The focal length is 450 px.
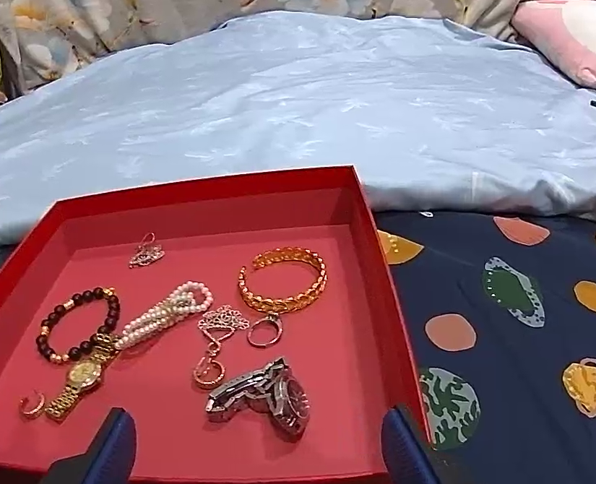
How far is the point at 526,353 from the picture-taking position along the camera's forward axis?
0.22 m

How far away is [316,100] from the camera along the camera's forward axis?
1.761 feet

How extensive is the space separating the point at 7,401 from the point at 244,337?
0.493 feet

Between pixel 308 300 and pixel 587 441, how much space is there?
18.0 cm

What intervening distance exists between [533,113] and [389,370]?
471mm

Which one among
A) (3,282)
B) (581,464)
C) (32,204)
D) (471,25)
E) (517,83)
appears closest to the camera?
(581,464)

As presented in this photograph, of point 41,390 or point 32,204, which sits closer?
point 41,390

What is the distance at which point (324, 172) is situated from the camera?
12.79 inches

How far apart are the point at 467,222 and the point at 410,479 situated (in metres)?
0.27

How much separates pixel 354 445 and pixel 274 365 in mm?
59

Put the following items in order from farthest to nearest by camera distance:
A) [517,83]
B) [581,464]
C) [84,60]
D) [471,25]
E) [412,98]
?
[84,60] → [471,25] → [517,83] → [412,98] → [581,464]

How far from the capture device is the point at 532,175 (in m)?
0.34

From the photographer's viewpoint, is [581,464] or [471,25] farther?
[471,25]

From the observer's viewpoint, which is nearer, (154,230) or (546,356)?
(546,356)

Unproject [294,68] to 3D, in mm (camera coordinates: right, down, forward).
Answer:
(-2, -288, 707)

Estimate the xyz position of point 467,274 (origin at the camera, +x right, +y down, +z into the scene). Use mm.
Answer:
(113, 19, 282)

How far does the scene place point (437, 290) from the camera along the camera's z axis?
0.895 ft

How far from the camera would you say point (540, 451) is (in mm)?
171

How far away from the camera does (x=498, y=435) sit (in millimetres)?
181

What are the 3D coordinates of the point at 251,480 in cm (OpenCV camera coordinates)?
(-1.4, 7.3, 12.4)

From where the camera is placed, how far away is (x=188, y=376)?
227 mm

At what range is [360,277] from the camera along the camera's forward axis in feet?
0.95

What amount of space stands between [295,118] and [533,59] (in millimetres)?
678
